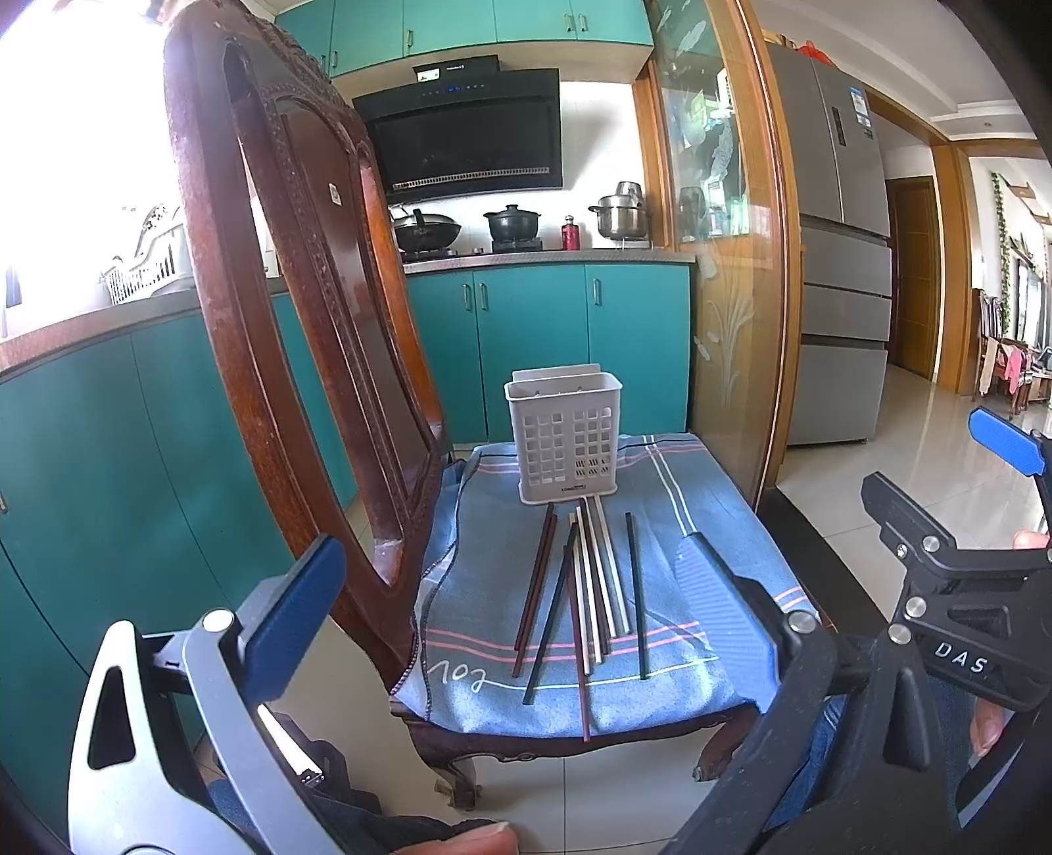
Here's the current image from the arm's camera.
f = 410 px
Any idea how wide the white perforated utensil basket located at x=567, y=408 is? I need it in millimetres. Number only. 134
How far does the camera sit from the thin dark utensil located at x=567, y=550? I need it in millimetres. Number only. 448
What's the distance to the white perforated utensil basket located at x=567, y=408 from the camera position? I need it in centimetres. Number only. 49.2
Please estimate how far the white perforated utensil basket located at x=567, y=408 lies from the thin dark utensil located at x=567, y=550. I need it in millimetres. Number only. 171
